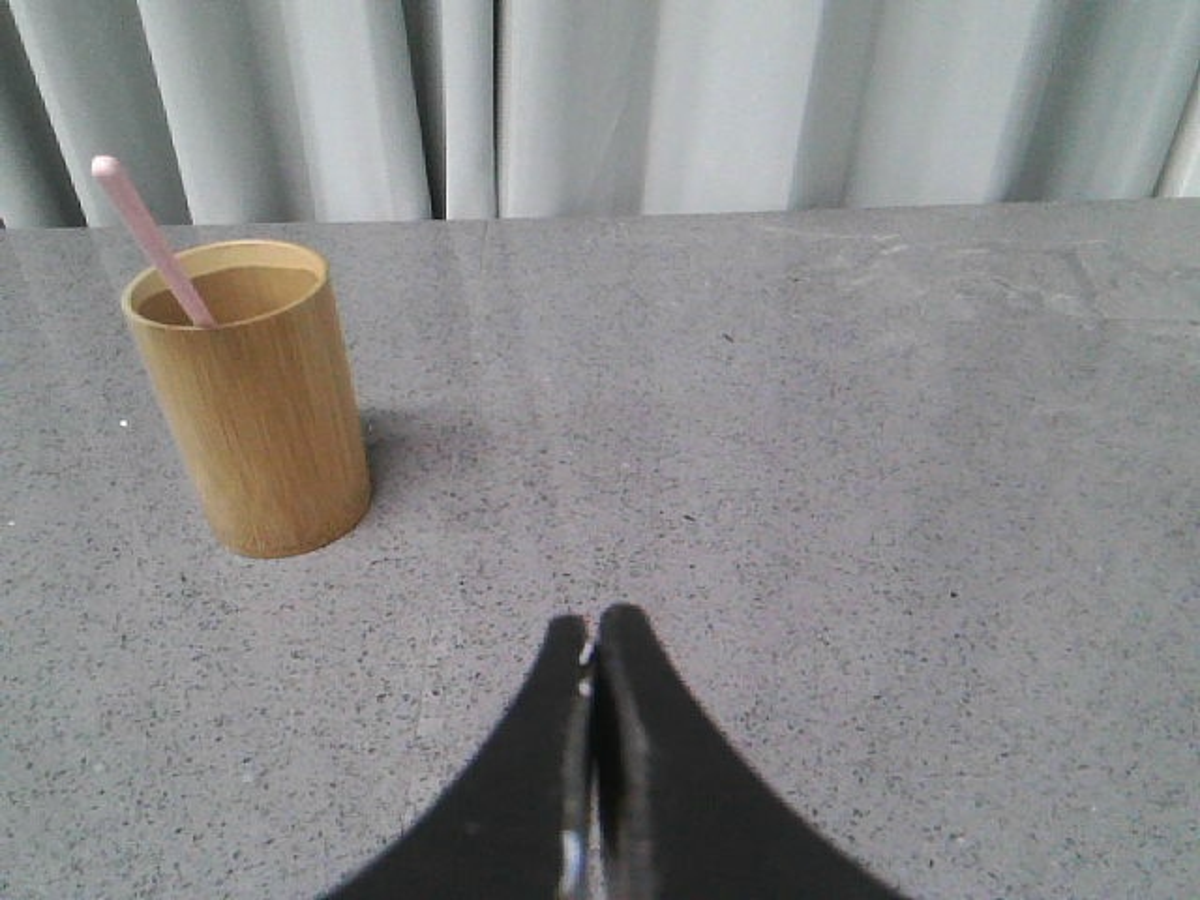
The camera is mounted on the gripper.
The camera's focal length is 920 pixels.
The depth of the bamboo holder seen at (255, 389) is 38 cm.
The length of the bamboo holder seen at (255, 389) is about 15 cm.
